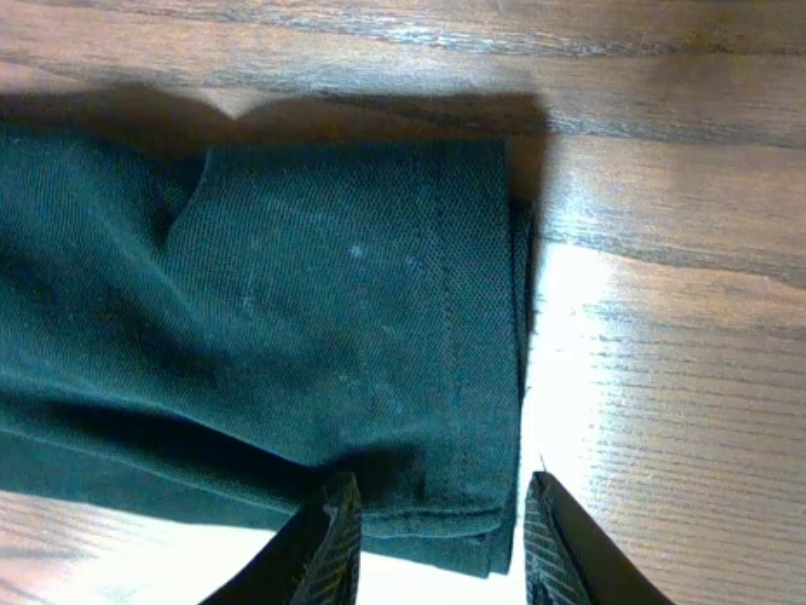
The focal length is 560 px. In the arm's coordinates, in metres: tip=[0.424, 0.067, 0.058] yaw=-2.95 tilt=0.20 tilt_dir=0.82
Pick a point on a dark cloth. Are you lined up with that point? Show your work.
Dark cloth: pixel (212, 328)
Spot straight below the gripper: (479, 341)
Offset right in the picture ≈ -0.070 m
Offset up in the picture ≈ -0.003 m
Picture right, in the arm's axes = (cos(yaw), sin(yaw)) = (cos(-2.95), sin(-2.95)) = (-0.982, -0.190)
Picture up, in the arm's axes = (-sin(yaw), cos(yaw)) = (0.190, -0.982)
Move = offset right * picture right + offset up * picture up = -0.070 * (-0.982, -0.190) + (-0.003) * (0.190, -0.982) = (0.068, 0.016) m
Target = tip + move = (0.424, 0.067) + (0.068, 0.016) = (0.492, 0.083) m
Distance to move = sqrt(0.068^2 + 0.016^2) = 0.070 m
Lined up (within 0.02 m)? 0.070 >= 0.02, so no
